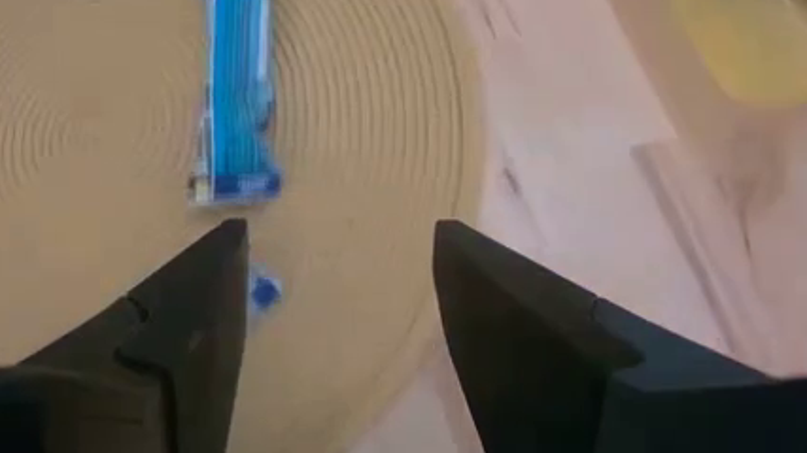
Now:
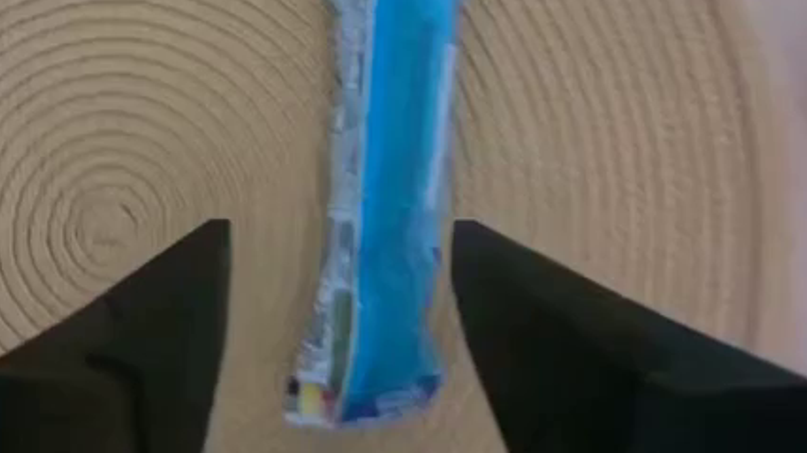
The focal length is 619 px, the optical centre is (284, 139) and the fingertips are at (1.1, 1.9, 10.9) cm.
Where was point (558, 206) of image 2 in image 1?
[339, 74]
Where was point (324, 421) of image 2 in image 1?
[208, 198]
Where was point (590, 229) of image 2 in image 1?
[358, 82]
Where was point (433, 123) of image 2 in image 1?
[258, 36]
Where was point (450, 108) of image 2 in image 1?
[269, 30]
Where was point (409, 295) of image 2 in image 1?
[248, 119]
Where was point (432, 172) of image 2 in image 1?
[261, 60]
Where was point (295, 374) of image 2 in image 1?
[192, 174]
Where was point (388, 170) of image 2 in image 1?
[230, 60]
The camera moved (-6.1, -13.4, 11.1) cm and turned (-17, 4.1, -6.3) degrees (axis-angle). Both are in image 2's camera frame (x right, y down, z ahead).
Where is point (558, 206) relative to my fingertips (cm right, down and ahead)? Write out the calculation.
Same point in image 1: (339, 74)
Lens distortion: small
With the camera's turn undone = (339, 74) rotated by (17, -4.1, 6.3) degrees = (315, -118)
Disparity in y = -118 - 206 = -324 px
Pixels from centre = -118 - 139 = -257 px
Depth = (focal length * move down - pixels from centre * move ahead) / disparity = (619 * (-13.4) - (-257) * 11.1) / (-324) = (-8294.6 - (-2852.7)) / (-324) = -5441.9 / (-324) = 16.8 cm
Right of the camera = (x - centre x) * depth / focal length = (558 - 284) * 16.8 / 619 = 7.4 cm
Down from the camera = (y - centre y) * depth / focal length = (206 - 139) * 16.8 / 619 = 1.8 cm
Offset = (right, down, depth) - fingertips = (7.4, 1.8, 16.8) - (1.1, 1.9, 10.9) = (6.3, -0.1, 5.9) cm
Between the fingers? no
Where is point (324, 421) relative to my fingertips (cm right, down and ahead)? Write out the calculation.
Same point in image 1: (208, 198)
Lens distortion: small
With the camera's turn undone = (208, 198) rotated by (17, -4.1, 6.3) degrees = (165, 1)
Disparity in y = 1 - 421 = -420 px
Pixels from centre = 1 - 139 = -138 px
Depth = (focal length * move down - pixels from centre * move ahead) / disparity = (619 * (-13.4) - (-138) * 11.1) / (-420) = (-8294.6 - (-1531.8)) / (-420) = -6762.8 / (-420) = 16.1 cm
Right of the camera = (x - centre x) * depth / focal length = (324 - 284) * 16.1 / 619 = 1.0 cm
Down from the camera = (y - centre y) * depth / focal length = (421 - 139) * 16.1 / 619 = 7.3 cm
Offset = (right, down, depth) - fingertips = (1.0, 7.3, 16.1) - (1.1, 1.9, 10.9) = (-0.1, 5.4, 5.2) cm
Between the fingers? no
